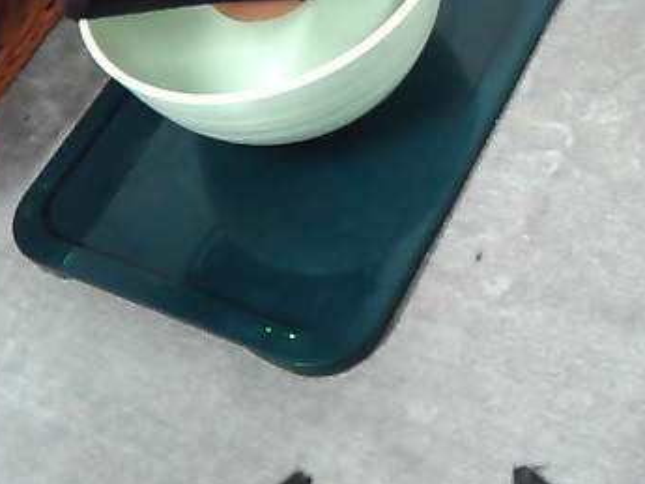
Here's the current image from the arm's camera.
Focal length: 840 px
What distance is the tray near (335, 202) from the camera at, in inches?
Approximately 12.5 inches.
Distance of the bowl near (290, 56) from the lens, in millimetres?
It's about 351 millimetres away.
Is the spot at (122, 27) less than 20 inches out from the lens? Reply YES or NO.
YES
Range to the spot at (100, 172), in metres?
About 0.357 metres.
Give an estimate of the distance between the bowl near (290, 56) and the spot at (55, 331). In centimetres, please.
Just about 14.1 centimetres.
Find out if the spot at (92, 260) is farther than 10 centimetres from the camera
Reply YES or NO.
YES
